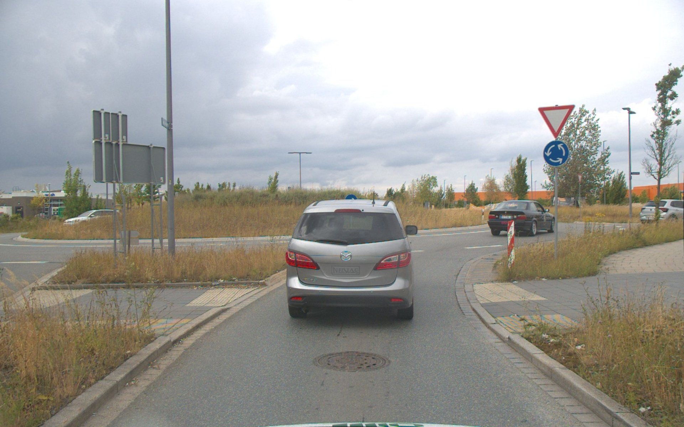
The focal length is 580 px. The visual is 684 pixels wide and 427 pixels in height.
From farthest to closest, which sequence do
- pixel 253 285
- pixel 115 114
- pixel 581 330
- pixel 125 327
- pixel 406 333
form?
pixel 115 114, pixel 253 285, pixel 406 333, pixel 581 330, pixel 125 327

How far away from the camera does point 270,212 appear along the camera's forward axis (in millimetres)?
26695

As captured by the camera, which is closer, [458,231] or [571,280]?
[571,280]

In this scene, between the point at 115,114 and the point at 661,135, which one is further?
the point at 661,135

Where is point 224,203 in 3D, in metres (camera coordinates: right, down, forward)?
(-6.57, -0.36, 30.61)

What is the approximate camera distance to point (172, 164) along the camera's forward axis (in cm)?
1250

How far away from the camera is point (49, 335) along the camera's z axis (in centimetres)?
469

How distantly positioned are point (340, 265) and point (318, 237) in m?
0.44

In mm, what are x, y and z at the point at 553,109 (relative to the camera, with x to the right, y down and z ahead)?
(4846, -2266, 13554)

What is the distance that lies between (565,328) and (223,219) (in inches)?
858

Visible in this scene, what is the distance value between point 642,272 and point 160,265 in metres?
9.77

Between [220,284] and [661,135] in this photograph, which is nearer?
[220,284]

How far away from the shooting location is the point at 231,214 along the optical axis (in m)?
27.9

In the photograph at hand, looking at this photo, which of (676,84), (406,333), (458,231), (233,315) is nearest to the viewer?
(406,333)

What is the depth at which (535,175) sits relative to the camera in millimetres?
13634

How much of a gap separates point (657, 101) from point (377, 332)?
19.7 metres

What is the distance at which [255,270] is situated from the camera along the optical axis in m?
11.3

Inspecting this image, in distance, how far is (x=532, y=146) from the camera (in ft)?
44.8

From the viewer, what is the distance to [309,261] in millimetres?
7290

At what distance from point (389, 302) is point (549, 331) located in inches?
73.8

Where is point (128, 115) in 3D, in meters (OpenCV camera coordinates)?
(-5.12, -2.11, 13.46)

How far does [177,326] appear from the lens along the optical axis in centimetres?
715

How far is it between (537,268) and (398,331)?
5.66 meters
